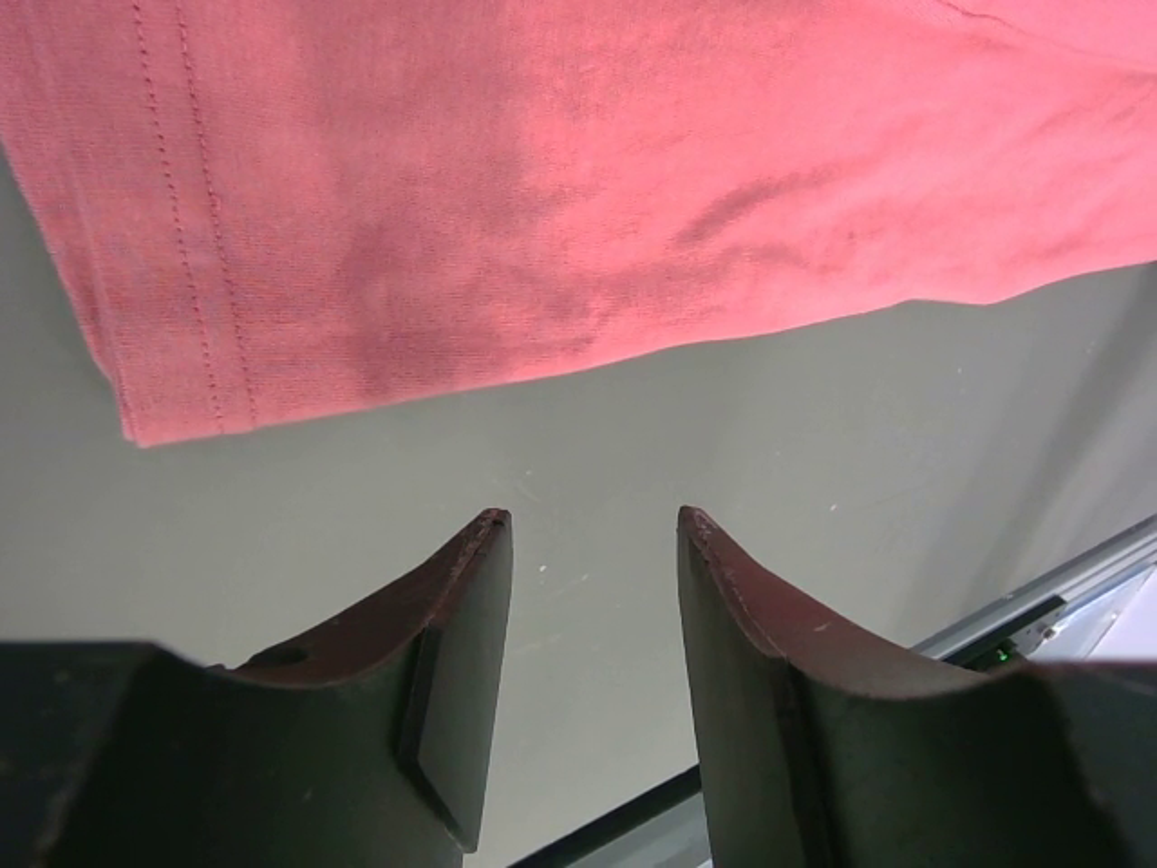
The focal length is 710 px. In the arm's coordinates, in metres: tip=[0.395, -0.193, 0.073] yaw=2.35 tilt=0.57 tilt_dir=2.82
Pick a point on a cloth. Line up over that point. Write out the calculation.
Cloth: pixel (311, 208)
Where the gripper would land: (486, 397)
Offset right in the picture ≈ -0.034 m
Offset up in the picture ≈ 0.059 m
Picture right, in the arm's axes = (cos(yaw), sin(yaw)) = (cos(2.35), sin(2.35)) = (-0.703, 0.711)
Picture up, in the arm's axes = (-sin(yaw), cos(yaw)) = (-0.711, -0.703)
Move = offset right × picture right + offset up × picture up = -0.034 × (-0.703, 0.711) + 0.059 × (-0.711, -0.703) = (-0.018, -0.066) m
Goal = tip + move = (0.395, -0.193) + (-0.018, -0.066) = (0.377, -0.259) m
Length of the move = √((-0.018)² + (-0.066)²) = 0.068 m
Lined up before the move (within 0.02 m)? 0.068 ≥ 0.02, so no
